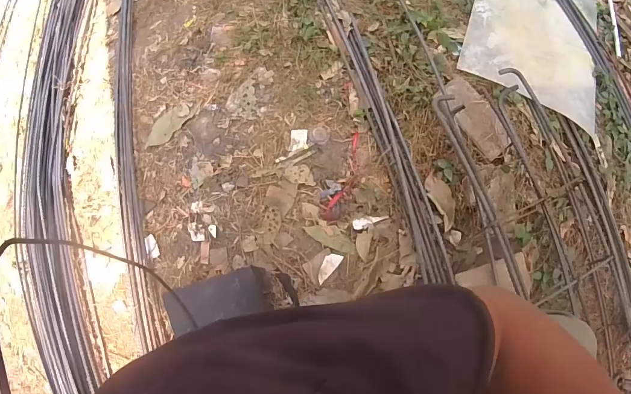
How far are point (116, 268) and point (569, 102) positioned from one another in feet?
4.053

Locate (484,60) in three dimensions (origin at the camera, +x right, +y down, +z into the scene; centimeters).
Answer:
(43.4, -33.9, 82.9)

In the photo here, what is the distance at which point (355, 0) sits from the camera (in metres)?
0.917

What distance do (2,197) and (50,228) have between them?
311mm

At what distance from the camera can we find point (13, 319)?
2.607 ft

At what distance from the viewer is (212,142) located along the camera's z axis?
0.879m

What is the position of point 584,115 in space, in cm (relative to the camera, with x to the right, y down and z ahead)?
(71.1, -19.9, 77.4)

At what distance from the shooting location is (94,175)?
0.904 meters

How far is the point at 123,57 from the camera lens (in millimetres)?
965

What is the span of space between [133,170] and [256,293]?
0.487 metres

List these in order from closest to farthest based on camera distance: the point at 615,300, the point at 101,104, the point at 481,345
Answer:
the point at 481,345 < the point at 615,300 < the point at 101,104

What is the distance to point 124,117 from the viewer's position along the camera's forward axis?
0.907m

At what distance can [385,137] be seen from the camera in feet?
2.708

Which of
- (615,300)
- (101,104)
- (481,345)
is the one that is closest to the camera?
(481,345)

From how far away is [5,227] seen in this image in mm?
868

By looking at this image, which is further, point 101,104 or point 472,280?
point 101,104

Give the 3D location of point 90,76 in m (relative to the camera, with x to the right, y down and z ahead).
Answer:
(-0.718, -0.377, 0.984)

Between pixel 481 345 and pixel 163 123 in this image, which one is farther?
pixel 163 123

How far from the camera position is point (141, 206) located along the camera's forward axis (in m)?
0.860

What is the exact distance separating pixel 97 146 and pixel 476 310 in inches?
40.67

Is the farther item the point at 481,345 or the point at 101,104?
the point at 101,104

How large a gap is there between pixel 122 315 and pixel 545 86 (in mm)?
1216

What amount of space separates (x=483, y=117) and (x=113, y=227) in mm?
954
